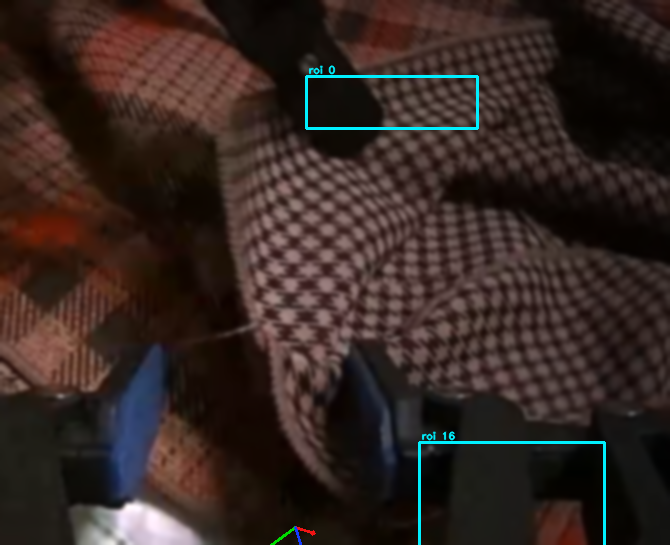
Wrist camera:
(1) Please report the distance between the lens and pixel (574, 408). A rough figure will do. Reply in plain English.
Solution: Pixel (574, 408) appears at a camera distance of 189 mm.
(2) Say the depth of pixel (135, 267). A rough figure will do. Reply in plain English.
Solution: The camera sees pixel (135, 267) at a depth of 197 mm.
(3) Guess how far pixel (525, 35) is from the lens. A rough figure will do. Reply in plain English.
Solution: From the viewpoint of this photo, pixel (525, 35) is 261 mm away.
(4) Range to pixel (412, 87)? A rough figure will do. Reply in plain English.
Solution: The z-distance from the camera to pixel (412, 87) is 238 mm.
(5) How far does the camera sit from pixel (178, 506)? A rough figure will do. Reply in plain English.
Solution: Pixel (178, 506) sits 165 mm from the camera.
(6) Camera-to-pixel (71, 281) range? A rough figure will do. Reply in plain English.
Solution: The camera depth at pixel (71, 281) is 190 mm.
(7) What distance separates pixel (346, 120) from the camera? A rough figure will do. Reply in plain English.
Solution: From the viewpoint of this photo, pixel (346, 120) is 190 mm away.
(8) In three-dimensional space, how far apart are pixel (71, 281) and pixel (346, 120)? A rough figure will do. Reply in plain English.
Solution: Measured in 3D, the distance from pixel (71, 281) to pixel (346, 120) is 81 mm.
